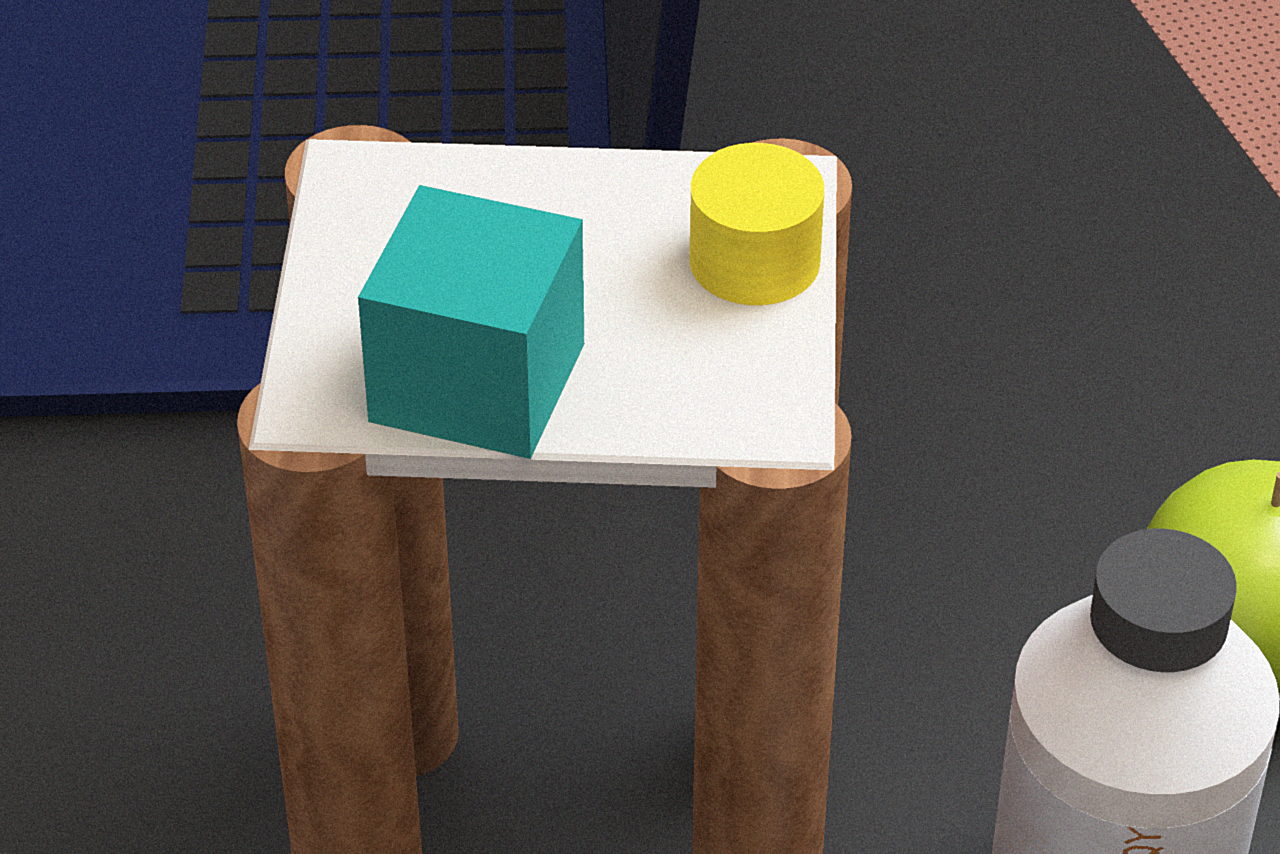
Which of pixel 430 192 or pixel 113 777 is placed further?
pixel 113 777

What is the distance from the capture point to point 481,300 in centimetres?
60.0

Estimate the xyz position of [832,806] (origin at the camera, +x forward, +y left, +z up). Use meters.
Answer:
(0.797, -0.048, -0.094)

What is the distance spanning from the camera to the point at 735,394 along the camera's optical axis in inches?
24.80

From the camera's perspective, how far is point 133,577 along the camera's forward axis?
0.850 meters

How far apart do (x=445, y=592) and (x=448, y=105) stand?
0.794 ft

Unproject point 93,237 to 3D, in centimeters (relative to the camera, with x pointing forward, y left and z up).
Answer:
(92.6, 15.8, 5.5)

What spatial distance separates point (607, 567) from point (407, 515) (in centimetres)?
12.6

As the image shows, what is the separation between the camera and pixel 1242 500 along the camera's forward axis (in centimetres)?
79.2

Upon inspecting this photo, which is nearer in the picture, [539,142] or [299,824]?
[299,824]

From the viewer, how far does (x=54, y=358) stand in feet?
2.923

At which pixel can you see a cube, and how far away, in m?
[473, 320], 0.596 m

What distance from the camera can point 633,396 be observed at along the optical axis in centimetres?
63.0

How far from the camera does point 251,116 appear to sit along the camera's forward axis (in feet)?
3.158

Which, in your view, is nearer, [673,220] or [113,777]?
[673,220]

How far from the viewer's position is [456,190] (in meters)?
0.672

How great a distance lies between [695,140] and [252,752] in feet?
0.864

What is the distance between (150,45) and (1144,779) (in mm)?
438
